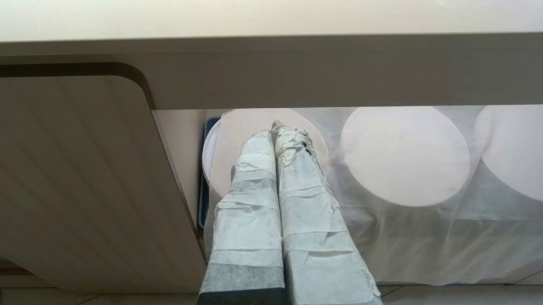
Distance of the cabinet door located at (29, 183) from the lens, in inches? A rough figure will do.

Roughly 18 in from the viewpoint.

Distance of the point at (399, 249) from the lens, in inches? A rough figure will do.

Roughly 30 in from the viewpoint.

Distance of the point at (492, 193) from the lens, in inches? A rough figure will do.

Roughly 28 in from the viewpoint.

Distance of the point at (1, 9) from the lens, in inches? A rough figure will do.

Roughly 12 in from the viewpoint.

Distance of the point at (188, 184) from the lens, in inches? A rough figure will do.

Roughly 23 in from the viewpoint.

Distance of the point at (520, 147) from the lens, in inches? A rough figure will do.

Roughly 30 in from the viewpoint.

